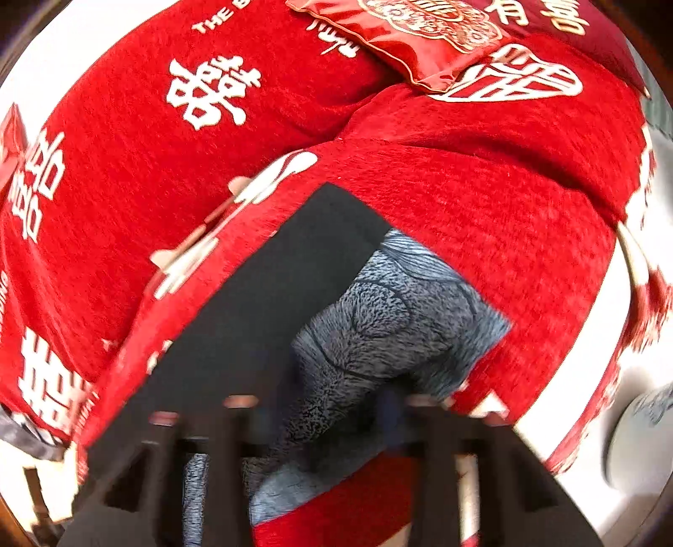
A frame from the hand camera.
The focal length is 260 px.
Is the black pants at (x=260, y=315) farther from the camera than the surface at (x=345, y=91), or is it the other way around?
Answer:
surface at (x=345, y=91)
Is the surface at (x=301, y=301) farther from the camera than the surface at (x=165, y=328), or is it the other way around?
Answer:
surface at (x=165, y=328)
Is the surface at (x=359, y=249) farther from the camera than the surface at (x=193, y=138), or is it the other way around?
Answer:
surface at (x=193, y=138)
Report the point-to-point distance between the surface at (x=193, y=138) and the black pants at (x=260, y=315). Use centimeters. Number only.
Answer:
38.4
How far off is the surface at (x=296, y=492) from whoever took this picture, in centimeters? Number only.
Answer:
10.1
